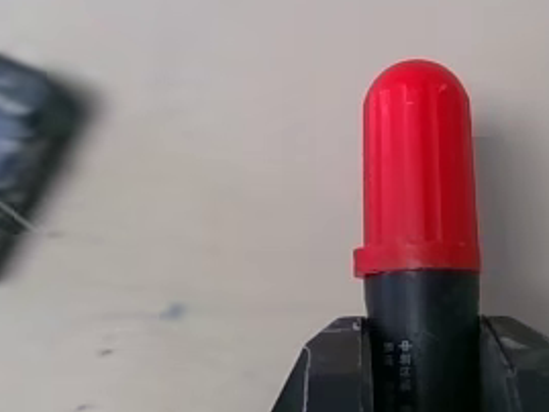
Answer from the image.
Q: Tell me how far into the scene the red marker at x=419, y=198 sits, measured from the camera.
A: 11.8 cm
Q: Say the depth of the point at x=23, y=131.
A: 15.9 cm
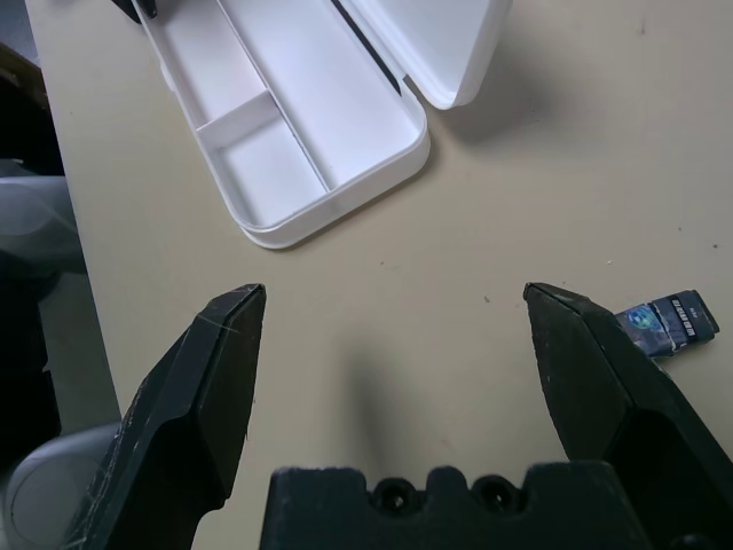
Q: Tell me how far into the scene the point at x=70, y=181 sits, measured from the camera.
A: 21.5 cm
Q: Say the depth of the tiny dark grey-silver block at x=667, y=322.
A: 13.6 cm
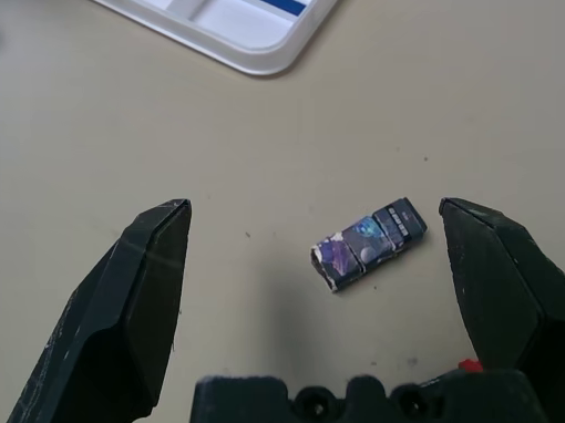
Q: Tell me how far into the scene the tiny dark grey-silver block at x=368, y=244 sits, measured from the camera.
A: 15.8 cm
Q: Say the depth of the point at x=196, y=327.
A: 16.5 cm
